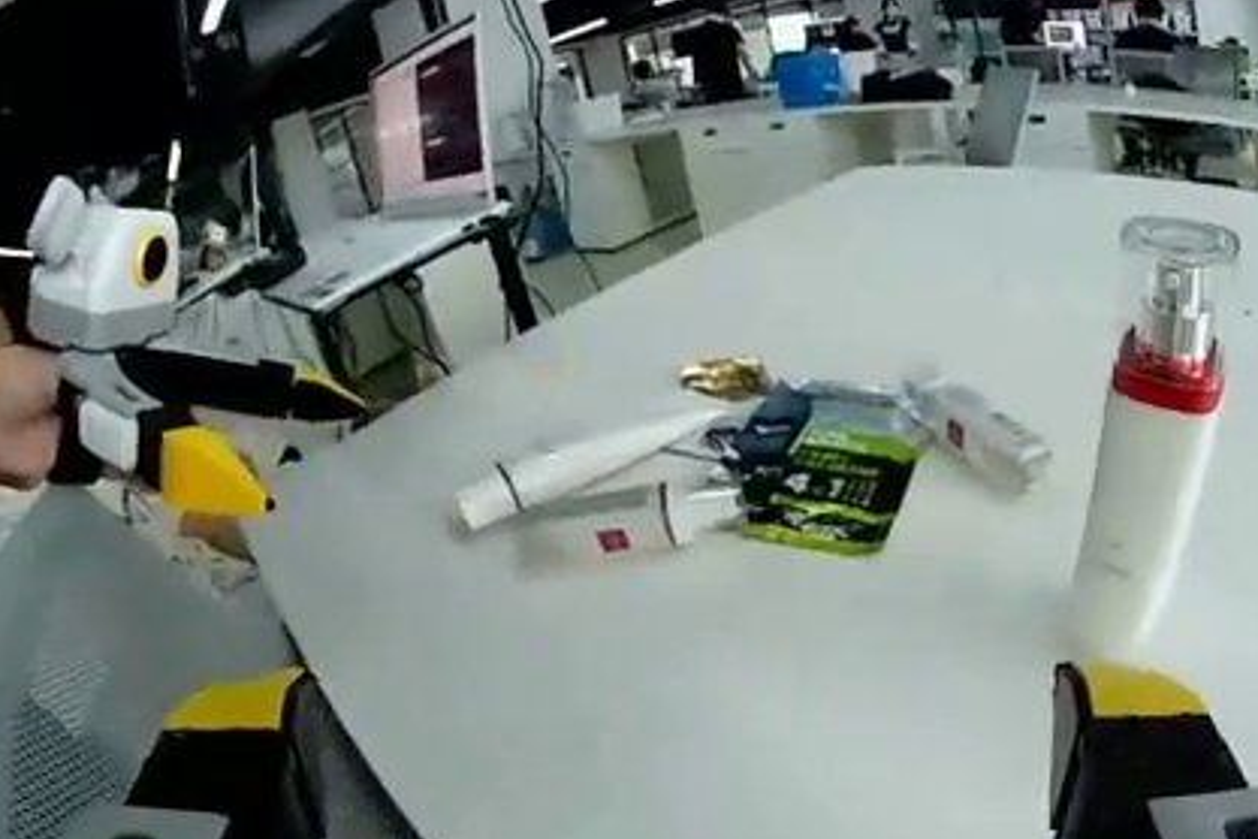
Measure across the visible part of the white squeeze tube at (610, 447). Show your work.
Real size ≈ 18.0 cm
Endpoints: (460, 508), (710, 408)
Apparent size = √((710 − 460)² + (508 − 408)²) = 269 px
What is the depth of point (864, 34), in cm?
476.5
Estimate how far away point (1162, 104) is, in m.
1.833
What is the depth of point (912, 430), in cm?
37.4
